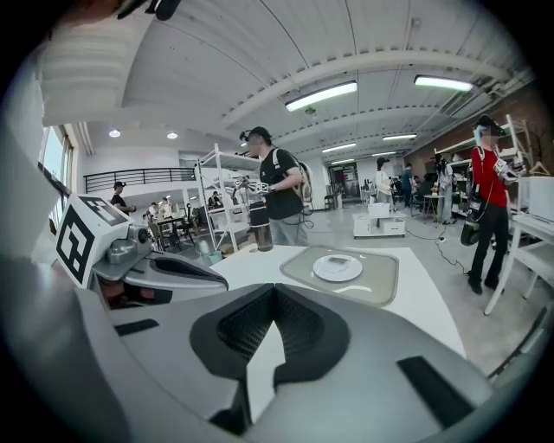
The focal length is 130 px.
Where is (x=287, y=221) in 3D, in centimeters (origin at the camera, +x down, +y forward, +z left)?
(1.6, 118.6, -10.5)

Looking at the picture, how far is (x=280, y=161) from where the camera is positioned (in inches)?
40.90

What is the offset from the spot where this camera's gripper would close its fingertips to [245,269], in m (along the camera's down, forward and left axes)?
(0.151, 0.396, 0.118)

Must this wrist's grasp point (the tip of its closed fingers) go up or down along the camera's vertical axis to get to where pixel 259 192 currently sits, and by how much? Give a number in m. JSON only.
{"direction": "up", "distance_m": 0.255}

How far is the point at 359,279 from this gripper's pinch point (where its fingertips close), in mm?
338

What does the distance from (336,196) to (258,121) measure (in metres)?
4.393

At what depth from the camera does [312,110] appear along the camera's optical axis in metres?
1.940

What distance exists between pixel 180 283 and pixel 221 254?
2.312 m

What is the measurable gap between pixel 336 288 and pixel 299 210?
2.937ft

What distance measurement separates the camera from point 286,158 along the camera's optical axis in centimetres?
103.0

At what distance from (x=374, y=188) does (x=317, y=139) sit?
9.316ft

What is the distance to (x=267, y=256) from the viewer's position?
59.6 cm

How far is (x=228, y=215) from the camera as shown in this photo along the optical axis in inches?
74.60

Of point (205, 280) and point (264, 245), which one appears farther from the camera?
point (264, 245)

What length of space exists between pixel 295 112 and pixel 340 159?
3.754m

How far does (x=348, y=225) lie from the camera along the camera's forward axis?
129.13 inches

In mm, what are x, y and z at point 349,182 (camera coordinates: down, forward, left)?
(-1711, 5452, -3355)

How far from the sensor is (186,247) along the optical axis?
2833 mm

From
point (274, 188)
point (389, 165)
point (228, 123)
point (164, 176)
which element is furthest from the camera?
point (164, 176)

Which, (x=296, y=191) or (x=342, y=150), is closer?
(x=296, y=191)

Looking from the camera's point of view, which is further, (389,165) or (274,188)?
(389,165)

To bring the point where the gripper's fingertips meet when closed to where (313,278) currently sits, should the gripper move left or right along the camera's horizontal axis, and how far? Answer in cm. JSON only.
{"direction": "right", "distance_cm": 12.1}

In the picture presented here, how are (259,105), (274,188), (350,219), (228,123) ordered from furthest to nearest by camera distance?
(350,219), (228,123), (259,105), (274,188)

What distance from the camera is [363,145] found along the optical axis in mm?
4590

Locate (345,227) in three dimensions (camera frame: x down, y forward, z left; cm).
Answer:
(22.4, 312.0, -178.0)

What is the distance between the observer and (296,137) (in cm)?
353.8

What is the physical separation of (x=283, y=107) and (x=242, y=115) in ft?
3.034
